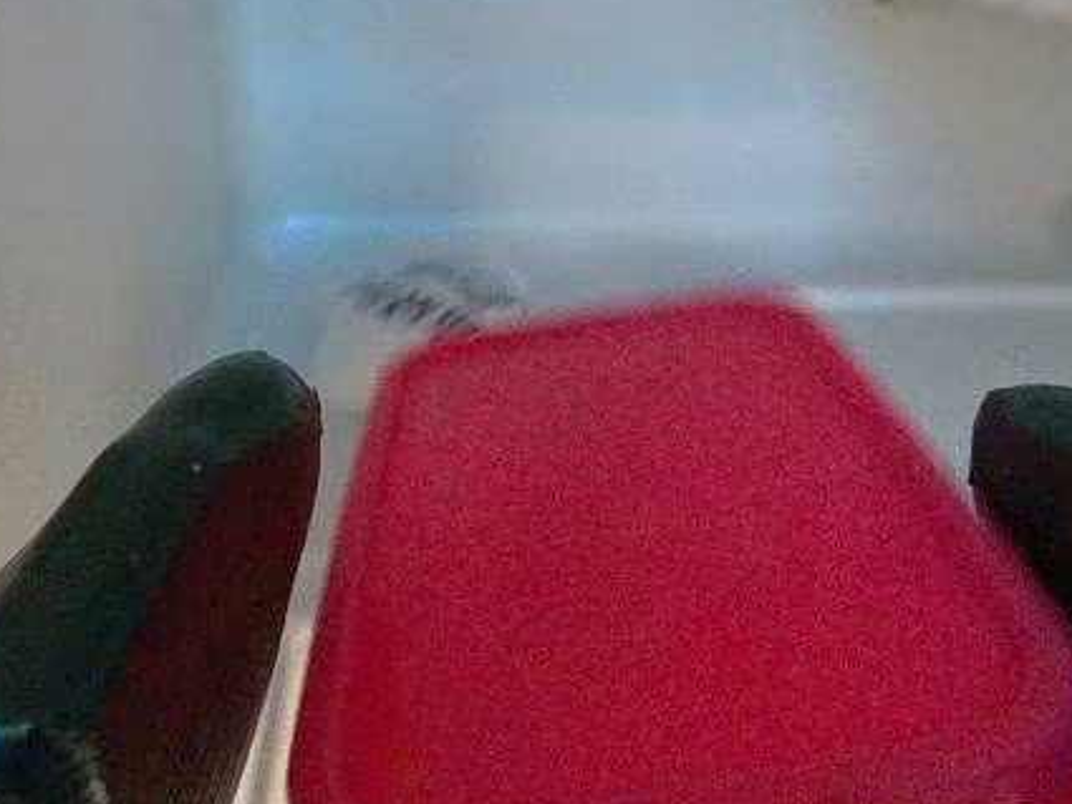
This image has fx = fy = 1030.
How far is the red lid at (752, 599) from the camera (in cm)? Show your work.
Actual span ≈ 5.8 cm
Endpoints: (312, 667), (1017, 559)
Apparent span = sqrt((1017 - 312)^2 + (667 - 559)^2) = 713 px
Depth = focal length * actual span / apparent span = 1030 * 5.8 / 713 = 8.4 cm
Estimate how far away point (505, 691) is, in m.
0.077
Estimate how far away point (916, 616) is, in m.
0.079
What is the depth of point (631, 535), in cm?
9.0
